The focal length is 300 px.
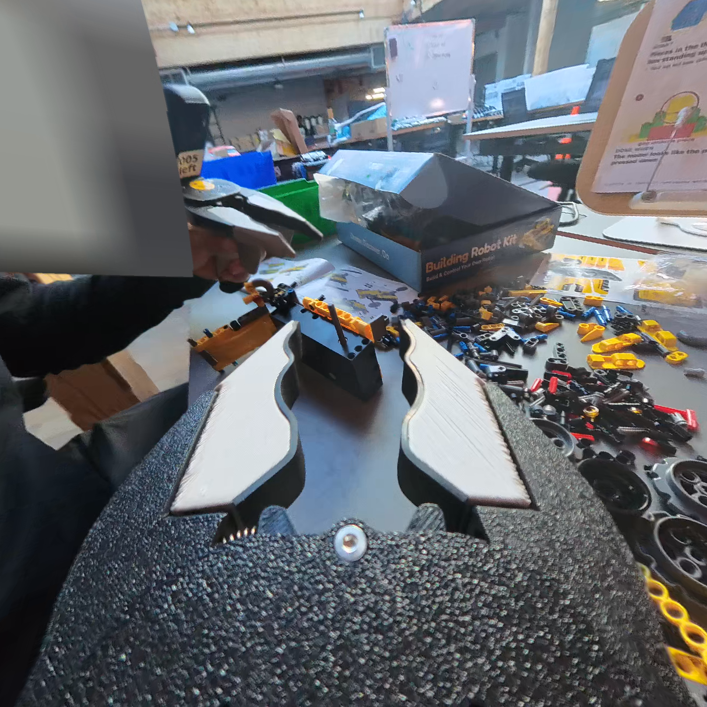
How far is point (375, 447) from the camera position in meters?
0.214

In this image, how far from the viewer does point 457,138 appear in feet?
11.529

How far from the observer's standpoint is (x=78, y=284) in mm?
339

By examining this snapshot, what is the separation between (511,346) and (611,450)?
11.1 centimetres

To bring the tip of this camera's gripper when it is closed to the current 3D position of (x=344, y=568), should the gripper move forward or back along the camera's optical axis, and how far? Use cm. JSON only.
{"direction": "back", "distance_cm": 10.4}

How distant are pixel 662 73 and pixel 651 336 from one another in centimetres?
31.6

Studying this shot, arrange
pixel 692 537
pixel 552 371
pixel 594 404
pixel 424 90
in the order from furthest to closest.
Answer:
pixel 424 90
pixel 552 371
pixel 594 404
pixel 692 537

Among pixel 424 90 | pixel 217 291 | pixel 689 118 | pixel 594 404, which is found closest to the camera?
pixel 594 404

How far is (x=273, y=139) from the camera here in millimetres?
1497

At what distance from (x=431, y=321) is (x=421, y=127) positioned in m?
3.411

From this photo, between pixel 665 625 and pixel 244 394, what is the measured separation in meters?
0.189

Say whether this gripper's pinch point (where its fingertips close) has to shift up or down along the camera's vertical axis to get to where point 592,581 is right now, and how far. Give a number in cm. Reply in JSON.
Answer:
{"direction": "down", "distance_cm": 5.3}

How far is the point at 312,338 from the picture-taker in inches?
9.27

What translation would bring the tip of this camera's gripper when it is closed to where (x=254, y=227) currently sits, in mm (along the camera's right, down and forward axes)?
(-98, -112, 143)

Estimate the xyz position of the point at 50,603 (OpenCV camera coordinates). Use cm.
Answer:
(-20.4, 16.8, 19.9)

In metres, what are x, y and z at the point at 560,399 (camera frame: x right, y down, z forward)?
(0.149, 0.033, 0.214)

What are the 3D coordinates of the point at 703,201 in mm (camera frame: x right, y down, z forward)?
(366, -159, 310)

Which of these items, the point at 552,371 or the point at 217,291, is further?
the point at 217,291

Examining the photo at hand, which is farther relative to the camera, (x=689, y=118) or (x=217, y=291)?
(x=217, y=291)

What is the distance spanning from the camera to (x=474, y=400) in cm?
8.9

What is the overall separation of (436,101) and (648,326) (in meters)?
3.469

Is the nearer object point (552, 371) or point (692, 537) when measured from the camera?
point (692, 537)

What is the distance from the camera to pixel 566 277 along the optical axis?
367 mm

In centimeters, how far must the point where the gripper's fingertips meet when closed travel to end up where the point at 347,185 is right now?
40.1

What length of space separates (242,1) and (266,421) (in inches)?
307.82

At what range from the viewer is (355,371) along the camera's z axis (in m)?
0.221

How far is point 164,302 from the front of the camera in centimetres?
36.6
